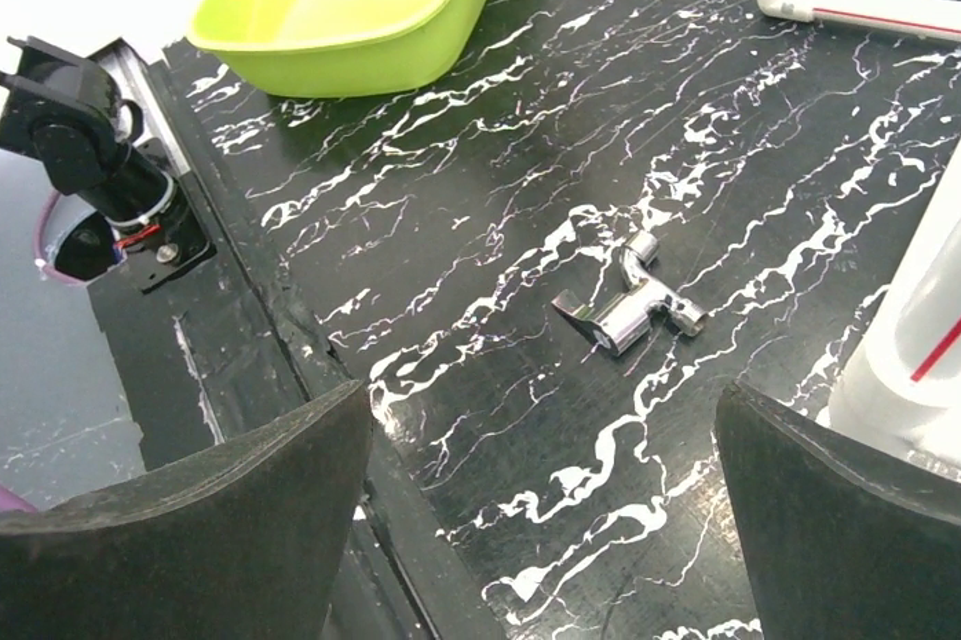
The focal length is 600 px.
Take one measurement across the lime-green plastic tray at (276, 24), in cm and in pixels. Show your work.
Physical size ≈ 25.3 cm
Opposite edges: (189, 38), (467, 38)
Apparent size = 467 - 189 = 278 px
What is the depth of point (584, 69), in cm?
52.9
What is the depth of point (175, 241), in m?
0.53
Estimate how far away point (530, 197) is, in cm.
46.9
